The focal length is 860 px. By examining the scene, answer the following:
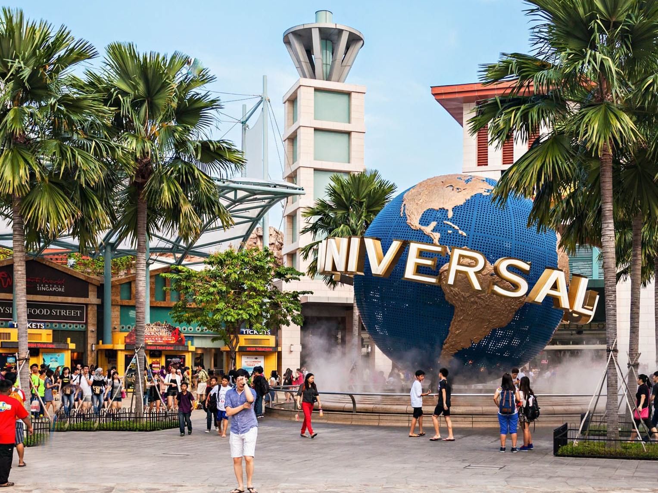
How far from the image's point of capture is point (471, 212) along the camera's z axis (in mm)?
22562

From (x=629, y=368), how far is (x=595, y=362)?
124 feet

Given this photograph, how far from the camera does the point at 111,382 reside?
28.4 metres

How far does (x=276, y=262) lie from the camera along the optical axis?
138 feet

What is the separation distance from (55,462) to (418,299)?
10.3 meters

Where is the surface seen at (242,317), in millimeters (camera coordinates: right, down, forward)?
(-3770, 3091, 37719)

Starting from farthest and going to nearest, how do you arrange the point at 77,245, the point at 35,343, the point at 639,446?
the point at 77,245 > the point at 35,343 > the point at 639,446

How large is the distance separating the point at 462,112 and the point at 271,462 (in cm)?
5158

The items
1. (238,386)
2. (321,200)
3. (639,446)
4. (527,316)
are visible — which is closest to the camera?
(238,386)

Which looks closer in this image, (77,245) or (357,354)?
(357,354)

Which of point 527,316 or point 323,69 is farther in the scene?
point 323,69

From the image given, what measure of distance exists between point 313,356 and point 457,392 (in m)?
38.6

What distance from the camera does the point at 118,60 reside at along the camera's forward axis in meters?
20.7

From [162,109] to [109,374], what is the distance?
485 inches

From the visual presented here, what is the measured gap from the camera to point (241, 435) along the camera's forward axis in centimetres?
1163

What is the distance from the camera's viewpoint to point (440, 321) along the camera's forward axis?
863 inches

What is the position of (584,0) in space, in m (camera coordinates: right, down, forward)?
(4.68, -4.51, 15.78)

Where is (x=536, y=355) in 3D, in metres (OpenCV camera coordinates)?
(5.79, 3.03, 24.05)

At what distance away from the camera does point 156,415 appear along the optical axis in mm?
22281

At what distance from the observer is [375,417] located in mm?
22281

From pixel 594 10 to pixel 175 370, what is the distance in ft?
54.1

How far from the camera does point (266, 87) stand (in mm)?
68625

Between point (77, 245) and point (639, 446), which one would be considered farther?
point (77, 245)
